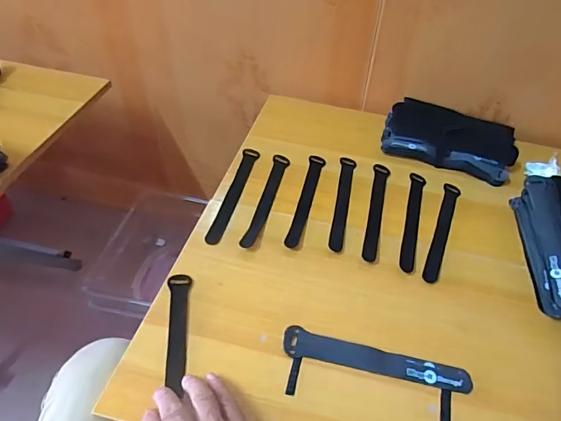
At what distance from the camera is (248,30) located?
2.417ft

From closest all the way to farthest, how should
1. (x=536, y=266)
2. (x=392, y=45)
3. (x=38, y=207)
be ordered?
(x=536, y=266), (x=392, y=45), (x=38, y=207)

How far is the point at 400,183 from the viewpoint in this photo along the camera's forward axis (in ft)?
2.056

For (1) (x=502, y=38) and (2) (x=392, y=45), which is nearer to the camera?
(1) (x=502, y=38)

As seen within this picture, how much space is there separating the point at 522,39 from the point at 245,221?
0.503 meters

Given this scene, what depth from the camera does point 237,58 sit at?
2.547ft

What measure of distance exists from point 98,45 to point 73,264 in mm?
552

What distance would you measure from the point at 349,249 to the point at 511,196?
0.904 ft

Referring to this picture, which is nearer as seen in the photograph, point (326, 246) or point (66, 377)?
point (66, 377)

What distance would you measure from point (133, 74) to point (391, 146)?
0.575 meters

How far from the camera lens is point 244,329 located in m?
0.460

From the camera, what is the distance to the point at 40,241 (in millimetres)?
1311

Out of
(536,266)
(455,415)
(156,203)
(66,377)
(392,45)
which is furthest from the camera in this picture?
(156,203)

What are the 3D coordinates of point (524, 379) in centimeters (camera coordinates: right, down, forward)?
(26.0, 18.0, 42.5)

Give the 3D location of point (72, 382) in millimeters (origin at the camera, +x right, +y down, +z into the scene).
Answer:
(-214, 177, 439)

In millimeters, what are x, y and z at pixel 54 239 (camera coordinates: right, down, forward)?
(-697, 90, 1324)

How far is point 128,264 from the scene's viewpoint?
1.016m

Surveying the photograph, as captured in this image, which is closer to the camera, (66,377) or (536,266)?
(66,377)

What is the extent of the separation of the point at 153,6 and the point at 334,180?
1.533ft

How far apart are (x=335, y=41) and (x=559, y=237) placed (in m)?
0.473

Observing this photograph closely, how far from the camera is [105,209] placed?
1.337 metres

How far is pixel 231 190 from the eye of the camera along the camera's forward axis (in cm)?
60.5

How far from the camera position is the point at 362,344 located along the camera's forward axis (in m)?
0.451
